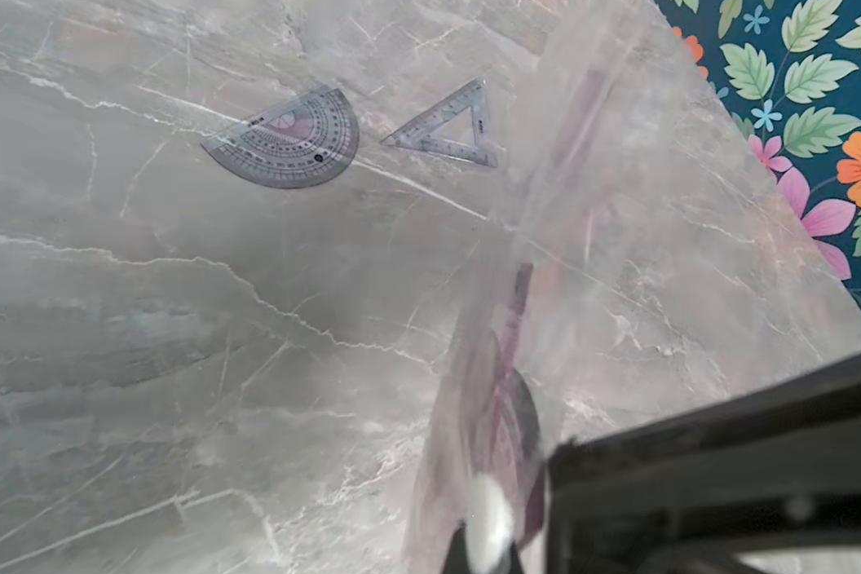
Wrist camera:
Okay, and how long is the grey semicircular protractor near (291, 147)? Report lengths in inches.
about 3.3 in
Estimate the grey semicircular protractor near (291, 147)'s real width, not how big it looks in the image. Report lengths in inches.
about 2.2 in
